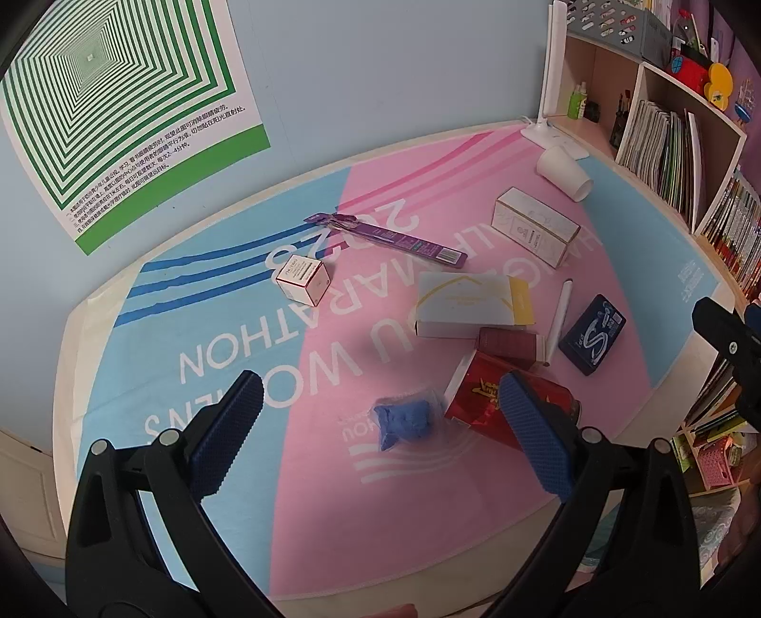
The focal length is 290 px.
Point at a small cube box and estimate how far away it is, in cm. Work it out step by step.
Position in the image: (305, 280)
Endpoints: (278, 269), (327, 288)
Span in the image = sqrt((327 - 278)**2 + (288 - 269)**2) = 53 px
Physical span ~ 6.2 cm
Distance = focal length * physical span / span in the image = 290 * 6.2 / 53 = 33.9 cm
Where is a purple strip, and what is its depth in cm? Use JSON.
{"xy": [385, 233], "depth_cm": 38.7}
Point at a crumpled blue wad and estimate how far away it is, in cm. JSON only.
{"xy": [404, 421], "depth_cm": 23.9}
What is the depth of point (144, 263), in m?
0.455
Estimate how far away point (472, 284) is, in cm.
29.3
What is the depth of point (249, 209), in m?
0.485
